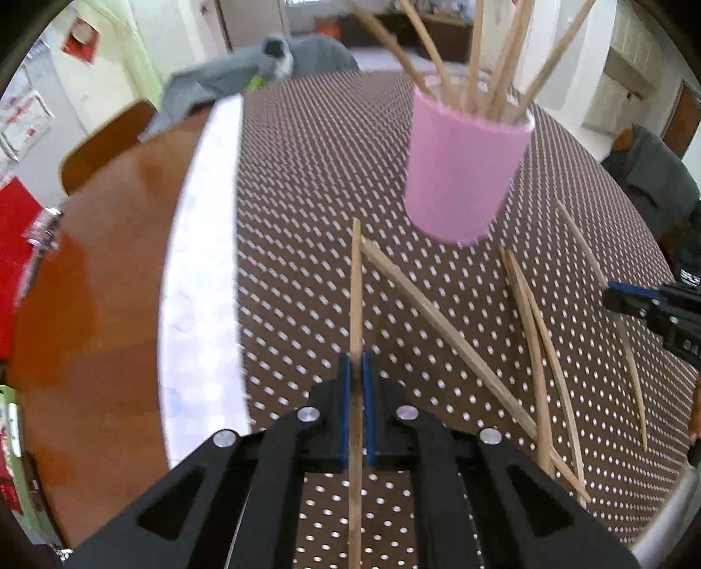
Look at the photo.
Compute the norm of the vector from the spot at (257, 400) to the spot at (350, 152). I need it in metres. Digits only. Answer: 0.221
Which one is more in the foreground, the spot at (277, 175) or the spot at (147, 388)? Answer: spot at (147, 388)
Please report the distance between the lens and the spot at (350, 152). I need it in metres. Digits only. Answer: 0.231
